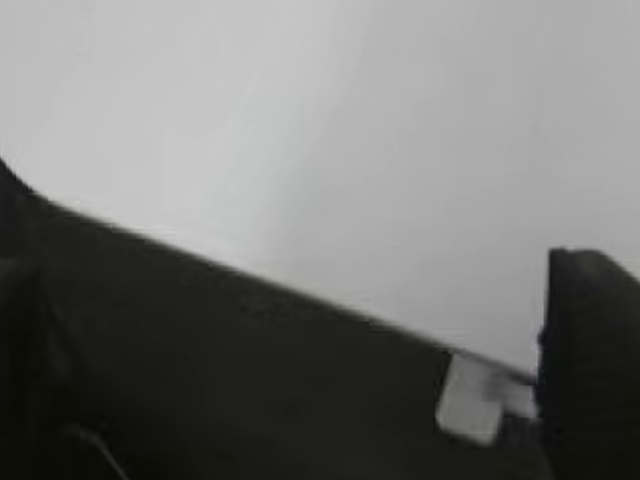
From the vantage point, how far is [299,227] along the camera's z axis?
1.085 feet

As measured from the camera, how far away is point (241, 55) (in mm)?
338

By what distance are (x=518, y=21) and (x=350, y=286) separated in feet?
0.36

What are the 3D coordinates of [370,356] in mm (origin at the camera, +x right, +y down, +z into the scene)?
(55, 127, 1110)

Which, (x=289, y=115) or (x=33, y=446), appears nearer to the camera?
(x=33, y=446)

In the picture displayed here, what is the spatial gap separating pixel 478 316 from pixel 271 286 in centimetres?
6.9

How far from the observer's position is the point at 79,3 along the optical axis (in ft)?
1.11

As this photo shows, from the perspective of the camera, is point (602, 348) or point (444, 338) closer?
point (602, 348)

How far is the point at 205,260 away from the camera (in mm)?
330

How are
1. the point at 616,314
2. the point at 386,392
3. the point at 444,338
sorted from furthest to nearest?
the point at 386,392, the point at 444,338, the point at 616,314

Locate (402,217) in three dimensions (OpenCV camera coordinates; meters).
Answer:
(0.028, -0.007, 0.333)

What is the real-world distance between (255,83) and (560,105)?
106 mm

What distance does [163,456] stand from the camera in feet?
3.63

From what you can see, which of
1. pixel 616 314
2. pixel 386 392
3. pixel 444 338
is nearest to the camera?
pixel 616 314

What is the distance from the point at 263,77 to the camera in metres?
0.34

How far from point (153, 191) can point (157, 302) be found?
799mm

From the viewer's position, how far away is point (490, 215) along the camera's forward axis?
33.4cm

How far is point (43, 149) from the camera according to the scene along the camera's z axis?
12.99 inches

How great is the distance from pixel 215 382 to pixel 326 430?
131 mm

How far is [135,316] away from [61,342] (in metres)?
0.09

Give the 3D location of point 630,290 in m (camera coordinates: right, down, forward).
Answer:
(0.033, 0.005, 0.108)

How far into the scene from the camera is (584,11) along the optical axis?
34.5cm

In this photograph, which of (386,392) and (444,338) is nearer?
(444,338)
